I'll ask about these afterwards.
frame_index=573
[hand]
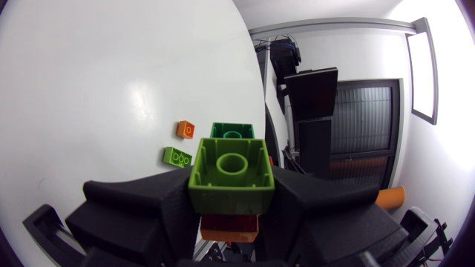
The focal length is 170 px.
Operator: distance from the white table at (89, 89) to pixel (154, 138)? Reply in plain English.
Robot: Measured in 3D, the distance from the white table at (89, 89) to pixel (154, 138) is 15.1 cm.
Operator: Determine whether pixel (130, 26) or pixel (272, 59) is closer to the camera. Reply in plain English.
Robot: Looking at pixel (130, 26) and pixel (272, 59), what sits nearer the lens is pixel (130, 26).
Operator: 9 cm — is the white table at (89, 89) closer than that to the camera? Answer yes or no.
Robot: No
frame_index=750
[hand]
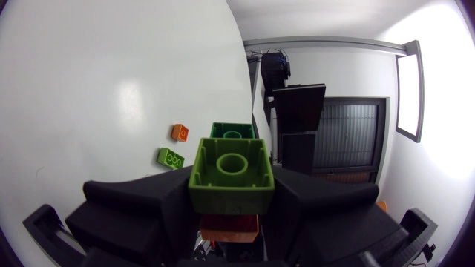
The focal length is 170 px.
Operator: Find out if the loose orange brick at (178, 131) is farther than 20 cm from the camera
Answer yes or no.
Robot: Yes
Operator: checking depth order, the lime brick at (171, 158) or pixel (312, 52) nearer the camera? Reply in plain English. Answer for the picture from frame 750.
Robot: Between the lime brick at (171, 158) and pixel (312, 52), the one more in the foreground is the lime brick at (171, 158).
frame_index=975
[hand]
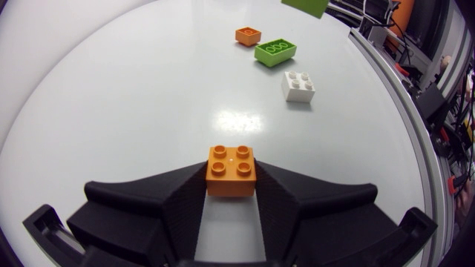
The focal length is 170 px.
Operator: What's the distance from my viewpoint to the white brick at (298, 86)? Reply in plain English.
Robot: The distance from the camera to the white brick at (298, 86) is 16.7 cm.
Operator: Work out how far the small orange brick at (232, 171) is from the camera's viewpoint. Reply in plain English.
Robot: The estimated depth of the small orange brick at (232, 171) from the camera is 10.7 cm.
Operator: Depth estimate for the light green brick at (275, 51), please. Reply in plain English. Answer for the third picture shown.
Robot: Looking through the camera, the light green brick at (275, 51) is about 22.1 cm away.
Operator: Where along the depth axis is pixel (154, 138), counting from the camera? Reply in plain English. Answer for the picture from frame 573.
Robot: Pixel (154, 138) appears at a camera distance of 29.0 cm.
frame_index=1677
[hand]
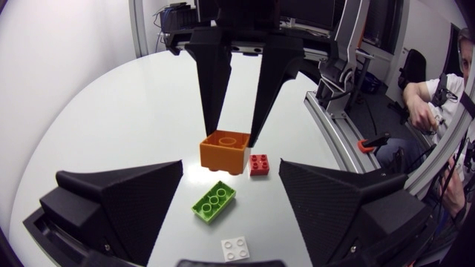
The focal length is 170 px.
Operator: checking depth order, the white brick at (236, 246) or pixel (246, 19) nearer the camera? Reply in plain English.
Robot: When the white brick at (236, 246) and pixel (246, 19) are compared by distance to the camera, the closer is pixel (246, 19).
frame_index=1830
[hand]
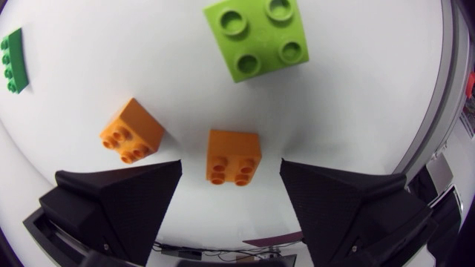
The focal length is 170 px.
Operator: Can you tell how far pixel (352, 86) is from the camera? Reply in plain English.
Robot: The camera sees pixel (352, 86) at a depth of 8.2 cm.
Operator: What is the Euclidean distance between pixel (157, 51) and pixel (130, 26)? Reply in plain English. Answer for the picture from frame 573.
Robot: Pixel (130, 26) lies at a distance from pixel (157, 51) of about 8.1 cm.
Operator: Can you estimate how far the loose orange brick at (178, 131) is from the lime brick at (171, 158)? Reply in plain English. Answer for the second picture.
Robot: Taking depth into account, the lime brick at (171, 158) and the loose orange brick at (178, 131) are 6.0 cm apart.
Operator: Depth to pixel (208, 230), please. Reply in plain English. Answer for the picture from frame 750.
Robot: The picture puts pixel (208, 230) at a depth of 8.3 cm.
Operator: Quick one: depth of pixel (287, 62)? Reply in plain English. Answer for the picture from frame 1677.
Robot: Pixel (287, 62) lies at roughly 11.1 cm from the camera.
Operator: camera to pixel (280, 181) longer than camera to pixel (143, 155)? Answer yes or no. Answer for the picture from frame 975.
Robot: No
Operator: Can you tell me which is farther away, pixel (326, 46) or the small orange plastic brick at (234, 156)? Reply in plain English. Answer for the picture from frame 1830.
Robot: Between pixel (326, 46) and the small orange plastic brick at (234, 156), the one lying at greater depth is the small orange plastic brick at (234, 156).
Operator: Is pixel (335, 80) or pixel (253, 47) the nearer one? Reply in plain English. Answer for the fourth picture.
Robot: Of the two, pixel (335, 80) and pixel (253, 47), the one nearest the camera is pixel (253, 47).
